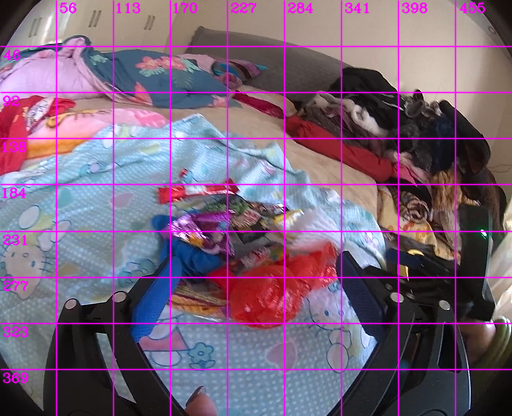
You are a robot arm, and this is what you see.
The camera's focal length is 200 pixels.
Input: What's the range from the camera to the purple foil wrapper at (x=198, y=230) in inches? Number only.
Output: 6.5
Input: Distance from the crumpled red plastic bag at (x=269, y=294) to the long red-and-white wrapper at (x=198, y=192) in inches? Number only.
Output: 6.7
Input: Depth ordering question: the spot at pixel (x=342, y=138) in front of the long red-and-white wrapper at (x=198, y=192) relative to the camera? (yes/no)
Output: no
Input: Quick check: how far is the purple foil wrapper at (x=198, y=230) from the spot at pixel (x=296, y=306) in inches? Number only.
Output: 4.0
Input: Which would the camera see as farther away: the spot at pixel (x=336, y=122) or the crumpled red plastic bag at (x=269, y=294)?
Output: spot at pixel (x=336, y=122)
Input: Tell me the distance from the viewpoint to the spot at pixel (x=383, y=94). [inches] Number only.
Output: 31.1
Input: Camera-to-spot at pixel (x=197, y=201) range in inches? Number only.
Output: 9.8
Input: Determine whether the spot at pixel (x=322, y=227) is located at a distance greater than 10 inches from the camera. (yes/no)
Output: no
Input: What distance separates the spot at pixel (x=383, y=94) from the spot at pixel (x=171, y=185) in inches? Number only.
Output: 44.5
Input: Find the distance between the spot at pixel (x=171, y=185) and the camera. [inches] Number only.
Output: 10.4
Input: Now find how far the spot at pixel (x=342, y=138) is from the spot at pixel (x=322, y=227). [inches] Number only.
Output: 29.6
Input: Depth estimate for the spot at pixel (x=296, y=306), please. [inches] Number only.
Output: 5.2
